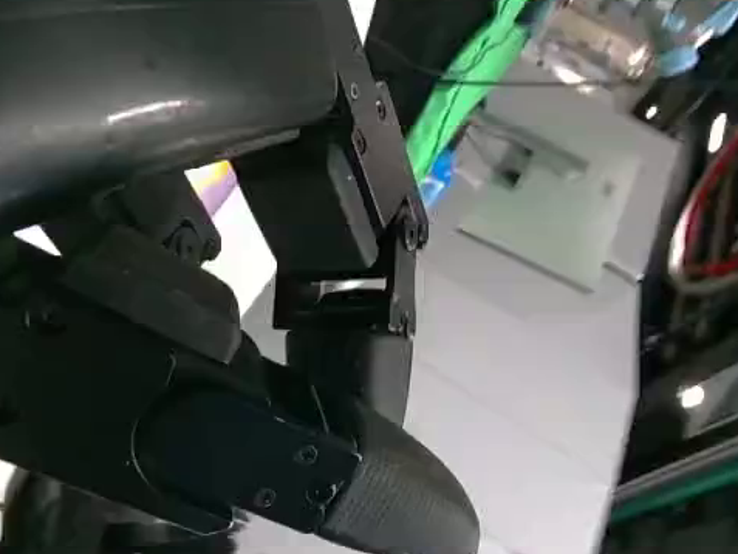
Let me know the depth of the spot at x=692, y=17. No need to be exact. About 44 in.
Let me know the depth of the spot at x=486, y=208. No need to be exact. About 62 in.
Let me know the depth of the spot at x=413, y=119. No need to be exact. About 38 in.
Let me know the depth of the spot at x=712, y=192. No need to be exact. About 222 in.
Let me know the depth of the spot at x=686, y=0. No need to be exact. About 43 in.
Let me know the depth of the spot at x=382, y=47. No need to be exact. About 33 in.
